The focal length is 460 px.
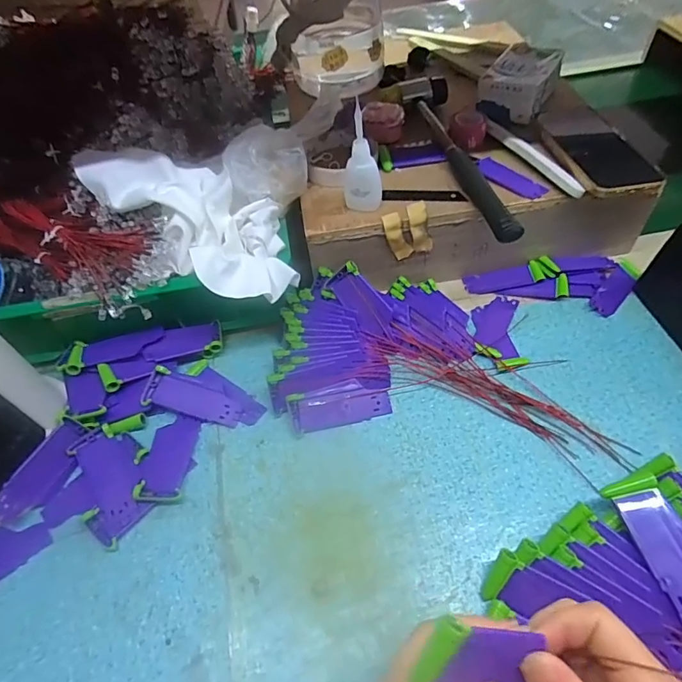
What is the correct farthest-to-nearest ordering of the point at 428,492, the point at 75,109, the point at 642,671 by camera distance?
the point at 75,109
the point at 428,492
the point at 642,671

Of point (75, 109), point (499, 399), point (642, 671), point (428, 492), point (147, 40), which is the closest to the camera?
point (642, 671)

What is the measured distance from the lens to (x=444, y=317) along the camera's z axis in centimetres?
45.0

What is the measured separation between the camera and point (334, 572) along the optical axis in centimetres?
33.4

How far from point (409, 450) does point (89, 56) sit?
61.0 cm

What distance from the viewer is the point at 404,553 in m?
0.338

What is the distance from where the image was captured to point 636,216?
47.1 centimetres

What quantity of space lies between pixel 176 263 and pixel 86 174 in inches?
4.36

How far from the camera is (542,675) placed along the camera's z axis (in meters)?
0.208

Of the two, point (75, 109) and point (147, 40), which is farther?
point (75, 109)

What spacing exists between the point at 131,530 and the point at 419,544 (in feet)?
0.738

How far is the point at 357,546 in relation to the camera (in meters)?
0.344

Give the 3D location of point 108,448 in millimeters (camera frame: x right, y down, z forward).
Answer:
(-201, 93, 397)

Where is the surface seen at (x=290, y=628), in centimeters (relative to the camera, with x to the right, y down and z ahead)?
(-3.5, 19.7, 31.4)

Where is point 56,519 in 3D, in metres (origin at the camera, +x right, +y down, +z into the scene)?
(-0.232, 0.146, 0.374)

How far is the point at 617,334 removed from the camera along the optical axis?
44.2 centimetres

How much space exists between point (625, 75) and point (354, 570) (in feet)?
3.125

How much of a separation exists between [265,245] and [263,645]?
1.026 ft

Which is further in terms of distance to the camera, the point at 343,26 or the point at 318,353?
the point at 343,26

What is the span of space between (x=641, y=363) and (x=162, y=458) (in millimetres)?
437

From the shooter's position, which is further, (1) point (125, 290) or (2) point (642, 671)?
(1) point (125, 290)

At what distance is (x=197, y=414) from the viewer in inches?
16.28

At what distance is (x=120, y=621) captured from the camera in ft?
1.064
